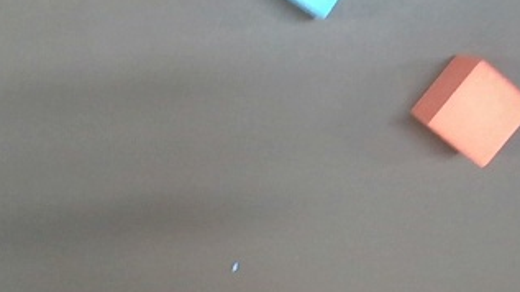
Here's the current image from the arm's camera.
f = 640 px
(1) Is the orange cube at pixel (471, 105) too broad to fit between fingers with a 10 centimeters opening?
(A) Yes (B) No
Solution: (B)
(2) what sideways direction should the orange cube at pixel (471, 105) move in to be centred in the image horizontally?
(A) right (B) left
Solution: (B)
